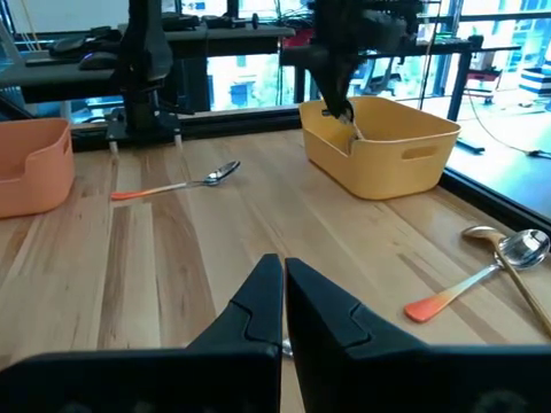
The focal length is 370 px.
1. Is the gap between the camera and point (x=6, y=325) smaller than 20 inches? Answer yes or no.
Yes.
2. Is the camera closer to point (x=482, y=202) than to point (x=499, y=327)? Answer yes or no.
No.
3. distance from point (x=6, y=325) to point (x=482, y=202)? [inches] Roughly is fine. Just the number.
19
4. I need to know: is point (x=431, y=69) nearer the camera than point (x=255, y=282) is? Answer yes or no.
No.
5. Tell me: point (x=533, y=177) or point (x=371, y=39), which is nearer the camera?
point (x=371, y=39)
